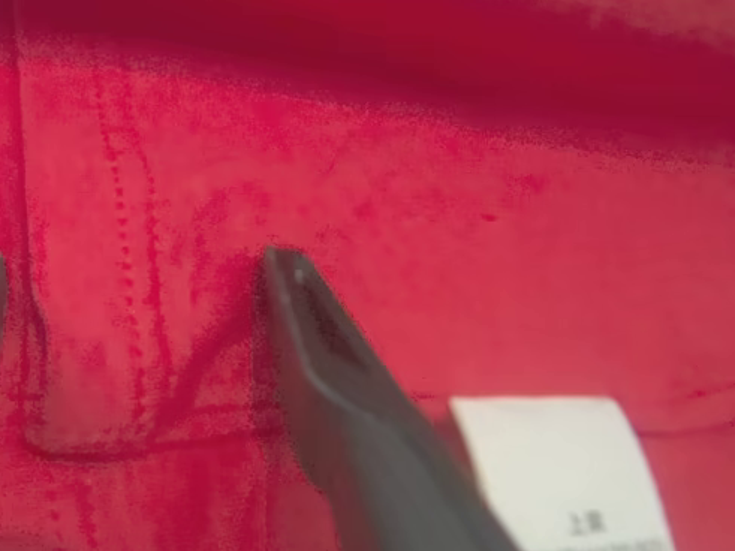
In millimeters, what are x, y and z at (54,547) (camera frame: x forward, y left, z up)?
(87, 38, -34)

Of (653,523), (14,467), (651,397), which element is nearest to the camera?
(14,467)

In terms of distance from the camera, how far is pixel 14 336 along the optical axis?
0.09 meters

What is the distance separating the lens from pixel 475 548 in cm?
7.1

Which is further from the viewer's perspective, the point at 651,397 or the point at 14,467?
the point at 651,397

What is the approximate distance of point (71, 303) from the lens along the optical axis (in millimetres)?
97

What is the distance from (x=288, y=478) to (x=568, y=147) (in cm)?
8.2

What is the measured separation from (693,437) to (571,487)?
34mm

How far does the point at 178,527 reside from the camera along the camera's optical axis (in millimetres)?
95

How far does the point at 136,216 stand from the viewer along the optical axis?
0.348 ft

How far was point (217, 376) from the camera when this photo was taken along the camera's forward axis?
0.10 metres

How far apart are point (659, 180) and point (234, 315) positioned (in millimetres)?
87

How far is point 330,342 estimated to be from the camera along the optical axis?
0.09 m

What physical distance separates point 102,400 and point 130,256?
21 millimetres

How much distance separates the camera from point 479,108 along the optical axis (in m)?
0.14

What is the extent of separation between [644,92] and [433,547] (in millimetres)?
101

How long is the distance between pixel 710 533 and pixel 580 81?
7.4 centimetres

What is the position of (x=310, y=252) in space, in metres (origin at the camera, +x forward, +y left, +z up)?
(0.117, 0.009, 0.004)

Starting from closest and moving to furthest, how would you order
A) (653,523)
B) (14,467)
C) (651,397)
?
(14,467) < (653,523) < (651,397)

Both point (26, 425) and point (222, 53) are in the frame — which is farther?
point (222, 53)

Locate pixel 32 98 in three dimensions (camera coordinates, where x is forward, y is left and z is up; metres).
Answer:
(0.107, 0.052, 0.028)

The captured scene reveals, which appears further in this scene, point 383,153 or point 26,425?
point 383,153

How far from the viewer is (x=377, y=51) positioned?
0.13 m
